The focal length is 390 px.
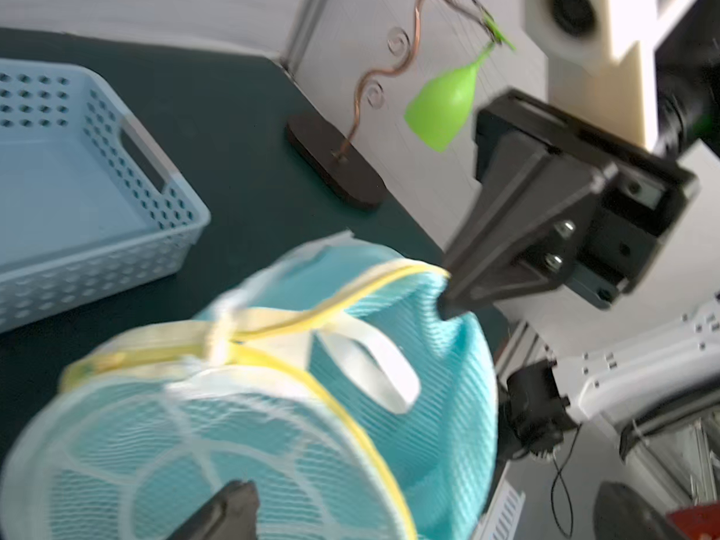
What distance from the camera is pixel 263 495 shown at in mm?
137

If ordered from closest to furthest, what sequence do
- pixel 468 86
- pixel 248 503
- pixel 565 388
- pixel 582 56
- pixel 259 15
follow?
pixel 248 503, pixel 582 56, pixel 565 388, pixel 468 86, pixel 259 15

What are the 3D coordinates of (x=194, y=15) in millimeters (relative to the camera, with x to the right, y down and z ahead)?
(-262, -391, 716)

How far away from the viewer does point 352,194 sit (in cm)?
68.0

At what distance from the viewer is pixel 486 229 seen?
0.494ft

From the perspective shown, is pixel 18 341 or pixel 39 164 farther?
pixel 39 164

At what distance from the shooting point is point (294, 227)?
0.588m

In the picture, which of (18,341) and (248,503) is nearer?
(248,503)

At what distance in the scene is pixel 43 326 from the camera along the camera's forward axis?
0.377 m

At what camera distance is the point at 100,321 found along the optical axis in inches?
15.67

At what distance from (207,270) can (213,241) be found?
4.3 centimetres

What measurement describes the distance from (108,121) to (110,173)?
53 mm

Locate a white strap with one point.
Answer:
(377, 362)

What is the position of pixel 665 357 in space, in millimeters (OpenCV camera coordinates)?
(330, 89, 371)

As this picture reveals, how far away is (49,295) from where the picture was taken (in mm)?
355

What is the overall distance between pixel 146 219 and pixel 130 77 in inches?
10.11

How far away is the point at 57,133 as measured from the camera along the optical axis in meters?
0.484

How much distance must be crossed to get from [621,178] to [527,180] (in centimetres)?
3.7
